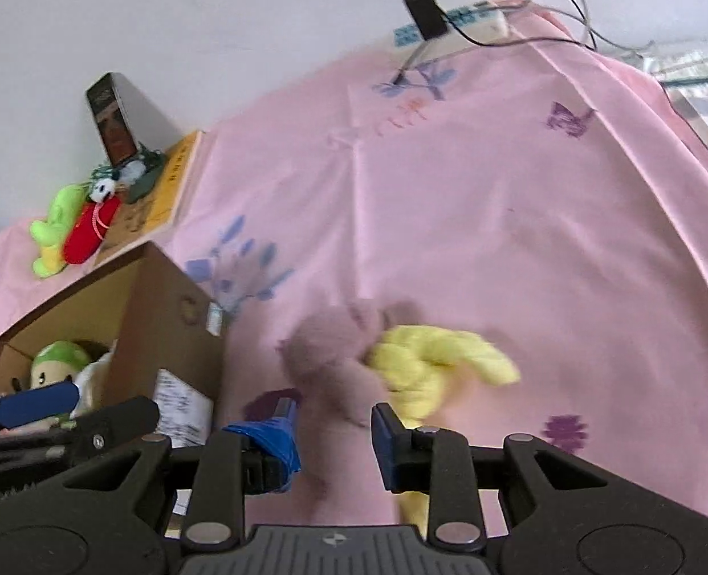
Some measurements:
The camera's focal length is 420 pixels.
(1) How far does the camera sit from the spot at (94,23)? Give it in inches. Tell me briefly.
Solution: Looks like 19.6 inches.
(2) What's the length of the vector from the spot at (700,228) to the spot at (413,51)? Give it in inches. Answer in a sentence.
Solution: That's roughly 16.4 inches.
(3) How far back from the lens is the spot at (124,110)? Give it in inches. Tell me briefly.
Solution: 25.1 inches from the camera.
(4) Checking: how far is the spot at (700,228) from my camera right now? Give it in inches. Tell me briefly.
Solution: Around 9.0 inches.
